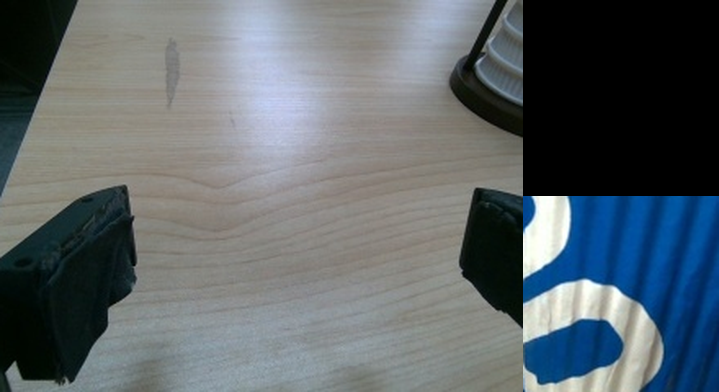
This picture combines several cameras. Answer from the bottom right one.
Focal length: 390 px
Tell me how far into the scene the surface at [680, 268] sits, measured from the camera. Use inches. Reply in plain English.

Seen from the camera, the surface at [680, 268] lies at a depth of 2.0 in.

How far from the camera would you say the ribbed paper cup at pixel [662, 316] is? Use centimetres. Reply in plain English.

Relative to the camera, the ribbed paper cup at pixel [662, 316] sits at a depth of 5.4 cm.

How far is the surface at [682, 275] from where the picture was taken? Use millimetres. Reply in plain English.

The camera sees the surface at [682, 275] at a depth of 52 mm.

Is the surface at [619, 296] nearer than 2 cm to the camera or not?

No

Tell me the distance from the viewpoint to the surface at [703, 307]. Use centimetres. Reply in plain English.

The z-distance from the camera to the surface at [703, 307] is 5.4 cm.

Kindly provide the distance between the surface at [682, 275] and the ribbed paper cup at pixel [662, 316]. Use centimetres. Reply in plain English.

Measured in 3D, the distance from the surface at [682, 275] to the ribbed paper cup at pixel [662, 316] is 0.6 cm.

